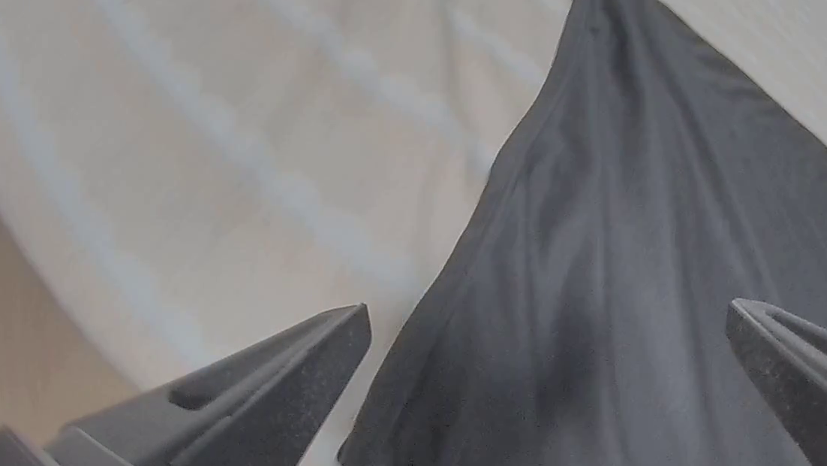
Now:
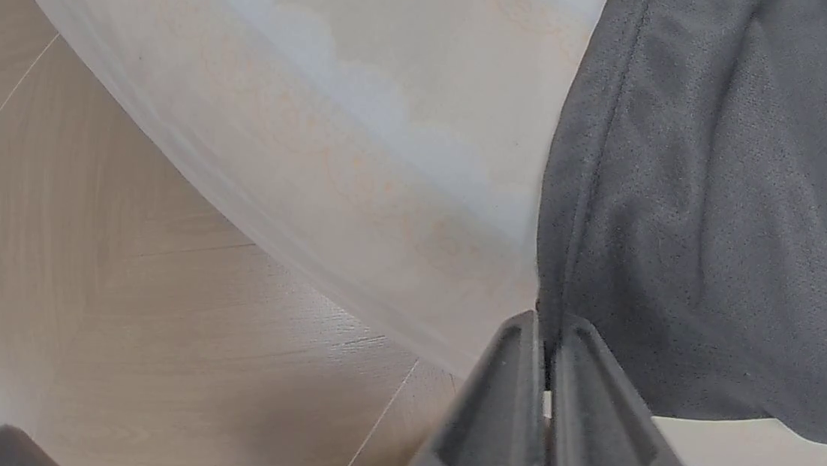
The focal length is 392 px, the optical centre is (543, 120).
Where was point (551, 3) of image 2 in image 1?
[370, 285]
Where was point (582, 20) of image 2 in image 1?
[396, 298]
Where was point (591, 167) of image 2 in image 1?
[399, 425]
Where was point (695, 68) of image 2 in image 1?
[499, 326]
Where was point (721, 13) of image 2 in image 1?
[534, 260]
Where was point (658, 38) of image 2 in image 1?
[465, 304]
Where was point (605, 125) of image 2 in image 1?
[410, 393]
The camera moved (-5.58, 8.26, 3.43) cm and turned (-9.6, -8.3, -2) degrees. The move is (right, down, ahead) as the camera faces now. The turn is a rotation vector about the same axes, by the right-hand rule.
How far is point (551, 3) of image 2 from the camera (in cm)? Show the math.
In image 1: (370, 285)
Lens distortion: too large to triangulate
Depth by eye: about 13.7 cm
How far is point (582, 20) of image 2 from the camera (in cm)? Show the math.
In image 1: (396, 298)
Lens distortion: too large to triangulate
Depth by eye: about 13.7 cm
